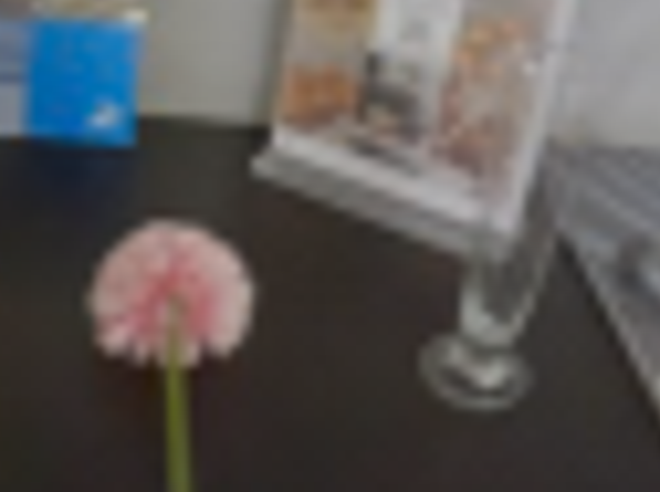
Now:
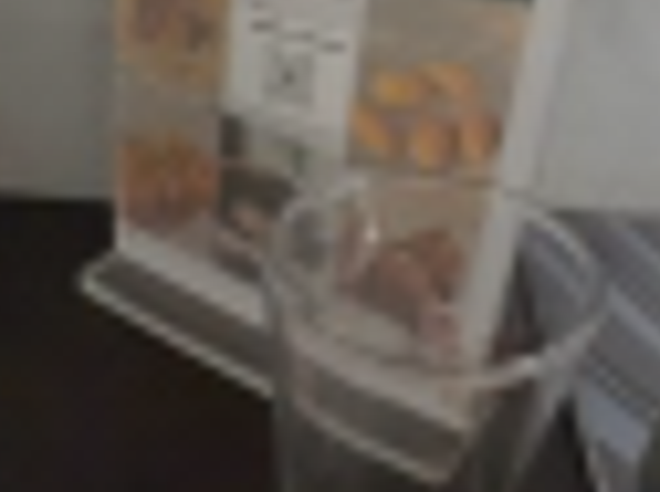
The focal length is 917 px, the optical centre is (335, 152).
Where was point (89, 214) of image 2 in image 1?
[242, 129]
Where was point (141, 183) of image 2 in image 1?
[300, 98]
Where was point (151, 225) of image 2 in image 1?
[303, 126]
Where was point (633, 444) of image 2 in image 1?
[607, 250]
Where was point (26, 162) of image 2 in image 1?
[196, 93]
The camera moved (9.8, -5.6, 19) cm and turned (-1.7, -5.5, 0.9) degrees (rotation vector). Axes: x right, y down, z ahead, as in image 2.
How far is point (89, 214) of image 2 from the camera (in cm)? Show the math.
Same point in image 1: (242, 129)
Lens distortion: too large to triangulate
Depth by eye ≈ 37.1 cm
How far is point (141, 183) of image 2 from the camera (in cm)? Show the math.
Same point in image 1: (300, 98)
Lens distortion: small
Corrected for the turn = (300, 98) rotated by (1.7, 5.5, -0.9) degrees = (387, 70)
Shift in x = 387 - 141 = 246 px
Pixels from centre = 387 - 335 = 52 px
Depth = (focal length · move right - pixels from centre · move ahead) / shift = (917 · 9.8 - 52 · 19) / 246 = (8986.6 - 988) / 246 = 7998.6 / 246 = 32.5 cm
